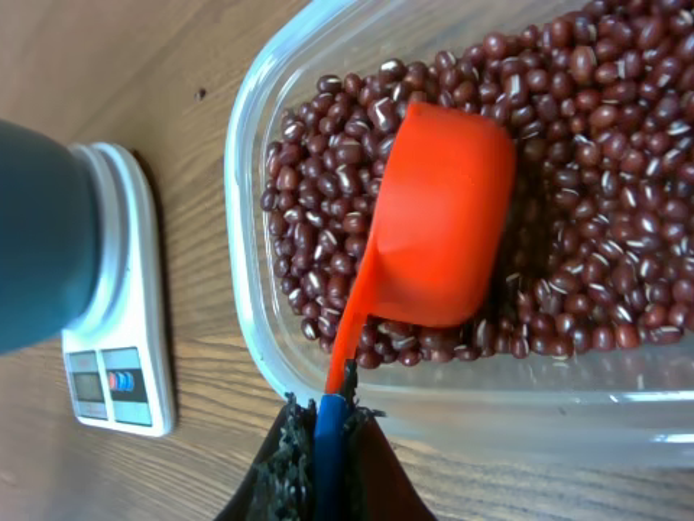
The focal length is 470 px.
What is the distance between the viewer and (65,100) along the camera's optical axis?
0.48 meters

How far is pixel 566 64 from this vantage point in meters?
0.13

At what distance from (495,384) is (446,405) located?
0.076 ft

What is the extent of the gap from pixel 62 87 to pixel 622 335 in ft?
1.83

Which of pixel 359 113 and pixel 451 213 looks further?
pixel 359 113

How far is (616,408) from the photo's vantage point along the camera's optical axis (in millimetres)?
146

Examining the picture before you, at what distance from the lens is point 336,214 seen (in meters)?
0.14

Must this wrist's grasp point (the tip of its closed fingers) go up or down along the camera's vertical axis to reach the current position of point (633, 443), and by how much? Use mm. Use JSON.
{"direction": "down", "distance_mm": 21}

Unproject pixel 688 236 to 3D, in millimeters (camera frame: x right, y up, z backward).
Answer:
(82, 6, -113)

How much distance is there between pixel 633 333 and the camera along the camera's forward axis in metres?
0.12

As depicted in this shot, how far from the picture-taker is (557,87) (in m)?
0.13

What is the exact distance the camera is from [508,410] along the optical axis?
6.63 inches

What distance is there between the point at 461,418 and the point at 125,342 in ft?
0.81

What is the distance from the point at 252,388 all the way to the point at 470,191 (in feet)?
0.65

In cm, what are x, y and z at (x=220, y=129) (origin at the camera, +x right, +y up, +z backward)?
(-7.9, 8.2, -29.1)

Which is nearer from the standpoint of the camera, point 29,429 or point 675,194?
point 675,194

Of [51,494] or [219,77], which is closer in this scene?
[219,77]

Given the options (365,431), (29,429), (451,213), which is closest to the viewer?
(365,431)

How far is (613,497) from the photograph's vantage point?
0.15 metres

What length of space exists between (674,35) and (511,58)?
0.124ft

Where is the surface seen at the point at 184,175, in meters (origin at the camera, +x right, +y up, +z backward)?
(-0.111, 0.058, -0.317)

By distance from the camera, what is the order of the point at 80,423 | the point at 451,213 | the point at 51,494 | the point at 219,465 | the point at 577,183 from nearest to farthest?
the point at 451,213
the point at 577,183
the point at 219,465
the point at 80,423
the point at 51,494

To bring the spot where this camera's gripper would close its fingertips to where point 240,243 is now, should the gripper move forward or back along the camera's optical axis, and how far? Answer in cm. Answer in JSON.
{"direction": "forward", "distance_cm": 5.6}

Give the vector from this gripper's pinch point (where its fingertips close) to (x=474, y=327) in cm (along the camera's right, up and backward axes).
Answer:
(3.9, 1.5, -4.1)

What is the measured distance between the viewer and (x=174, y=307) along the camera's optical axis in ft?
1.06

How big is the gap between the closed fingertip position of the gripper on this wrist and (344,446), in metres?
0.02

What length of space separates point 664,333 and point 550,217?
0.04 meters
